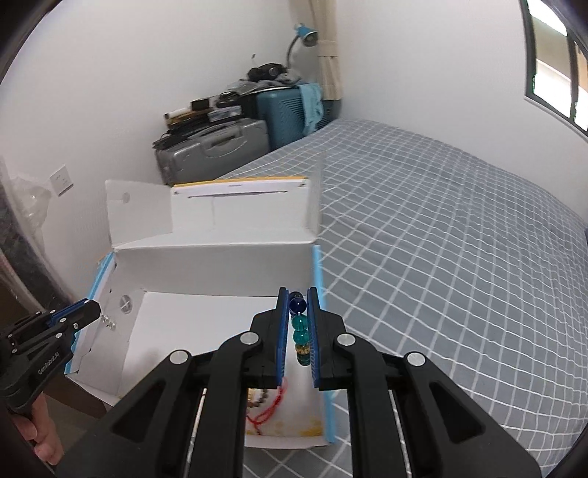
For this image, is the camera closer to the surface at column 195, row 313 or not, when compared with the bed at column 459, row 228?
yes
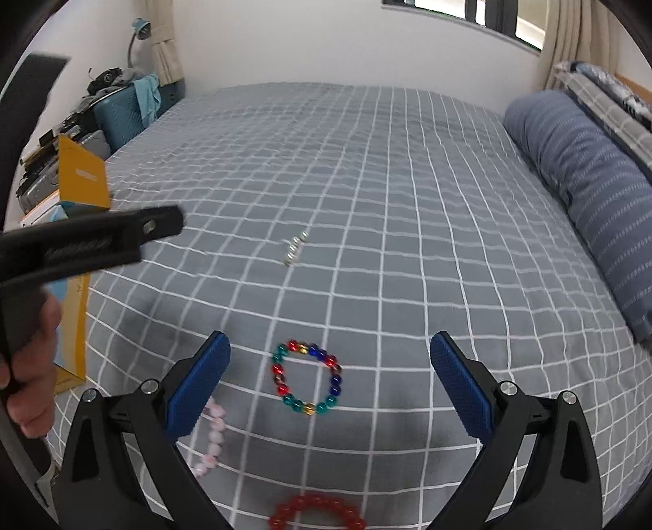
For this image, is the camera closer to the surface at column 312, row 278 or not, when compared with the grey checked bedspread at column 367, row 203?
yes
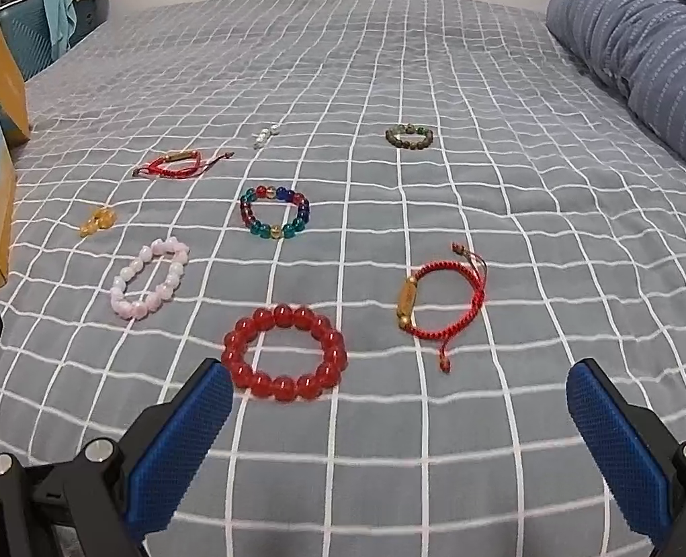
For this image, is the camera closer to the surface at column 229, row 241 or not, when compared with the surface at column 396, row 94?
yes
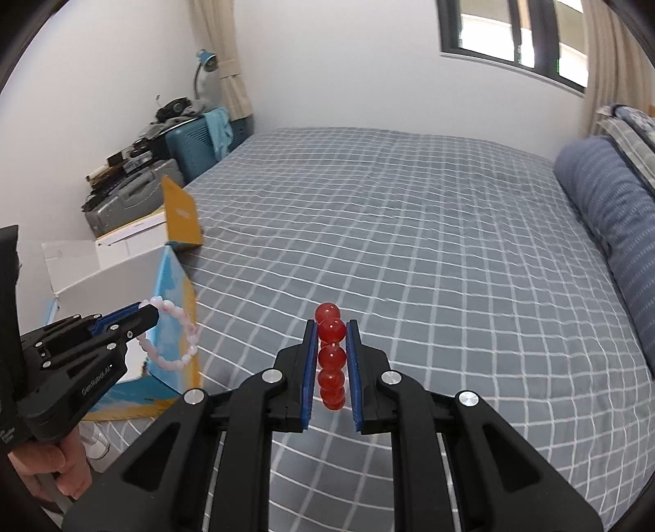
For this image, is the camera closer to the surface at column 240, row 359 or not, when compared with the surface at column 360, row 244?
yes
